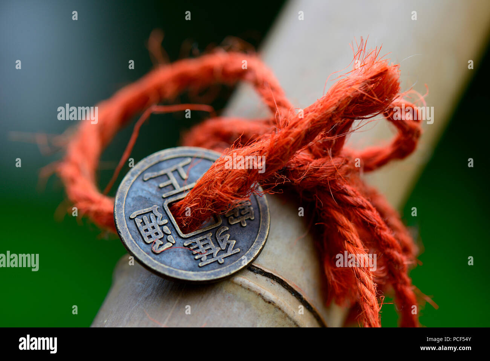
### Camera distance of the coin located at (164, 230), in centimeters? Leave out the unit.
9.7

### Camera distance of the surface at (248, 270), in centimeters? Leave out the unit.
9.7

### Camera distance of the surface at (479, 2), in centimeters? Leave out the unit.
12.8

